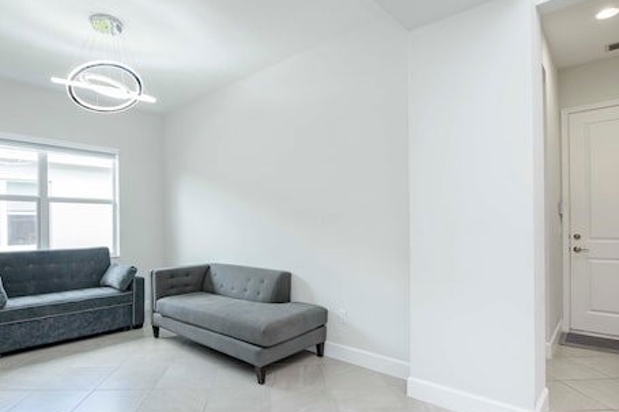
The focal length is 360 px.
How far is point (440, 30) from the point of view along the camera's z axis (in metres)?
2.54

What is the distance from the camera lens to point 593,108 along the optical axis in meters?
4.02

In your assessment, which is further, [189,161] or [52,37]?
[189,161]

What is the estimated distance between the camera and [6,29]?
114 inches

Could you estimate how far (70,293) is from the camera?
12.5 ft

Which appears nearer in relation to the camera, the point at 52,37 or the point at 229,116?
the point at 52,37

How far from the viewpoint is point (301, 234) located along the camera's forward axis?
3.58 metres

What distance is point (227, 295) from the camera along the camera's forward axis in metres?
3.83

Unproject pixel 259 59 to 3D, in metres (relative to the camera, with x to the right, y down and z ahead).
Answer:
(-0.54, -1.49, 3.74)

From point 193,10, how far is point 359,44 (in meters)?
1.40

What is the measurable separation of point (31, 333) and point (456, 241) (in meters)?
3.80

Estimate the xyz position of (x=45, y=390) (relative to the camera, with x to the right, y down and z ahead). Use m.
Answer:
(-1.95, 1.37, 2.43)

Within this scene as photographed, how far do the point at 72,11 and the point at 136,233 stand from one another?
10.0 ft

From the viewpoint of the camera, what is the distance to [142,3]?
2.68 m

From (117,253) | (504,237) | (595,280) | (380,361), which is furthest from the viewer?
(117,253)

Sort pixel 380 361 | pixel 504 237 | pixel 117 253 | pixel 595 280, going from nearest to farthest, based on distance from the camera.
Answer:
pixel 504 237
pixel 380 361
pixel 595 280
pixel 117 253

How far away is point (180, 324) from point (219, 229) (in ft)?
4.46

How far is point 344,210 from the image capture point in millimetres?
3281

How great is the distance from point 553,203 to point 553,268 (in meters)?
0.61

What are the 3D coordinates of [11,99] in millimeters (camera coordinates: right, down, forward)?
(-3457, -1225, 3916)

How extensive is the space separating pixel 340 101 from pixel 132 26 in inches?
74.3

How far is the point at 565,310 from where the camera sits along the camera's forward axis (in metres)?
4.12

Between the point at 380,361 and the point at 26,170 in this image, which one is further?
the point at 26,170
